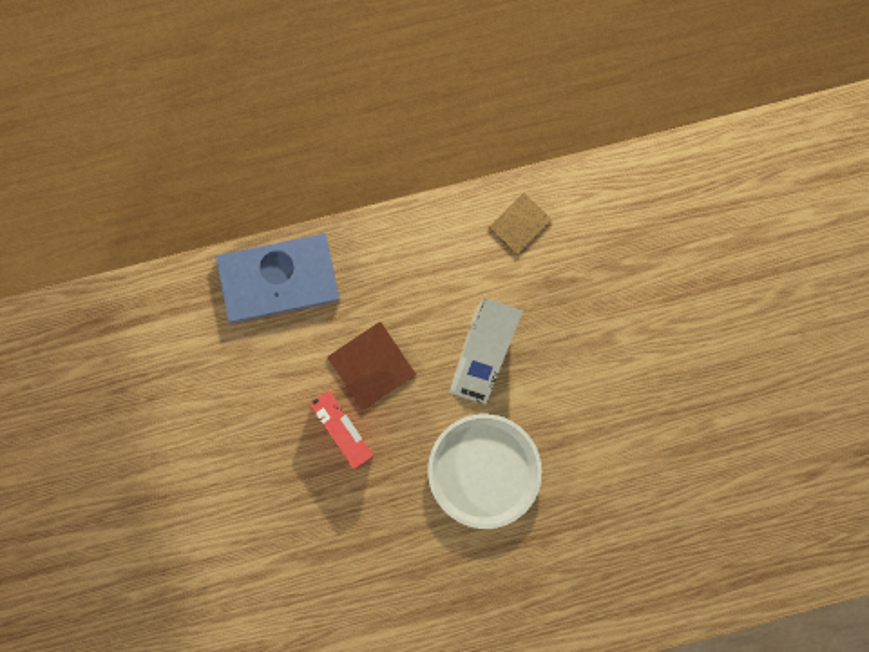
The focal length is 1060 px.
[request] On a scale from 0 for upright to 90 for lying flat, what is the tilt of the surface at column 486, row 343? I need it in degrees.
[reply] 49
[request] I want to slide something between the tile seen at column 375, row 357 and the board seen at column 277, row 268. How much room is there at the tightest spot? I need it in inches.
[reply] 1.8
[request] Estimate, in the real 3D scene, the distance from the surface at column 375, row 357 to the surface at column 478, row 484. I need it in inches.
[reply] 7.2
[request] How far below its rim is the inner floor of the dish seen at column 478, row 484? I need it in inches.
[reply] 0.7
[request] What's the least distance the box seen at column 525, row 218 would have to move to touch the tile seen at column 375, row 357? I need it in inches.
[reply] 6.5
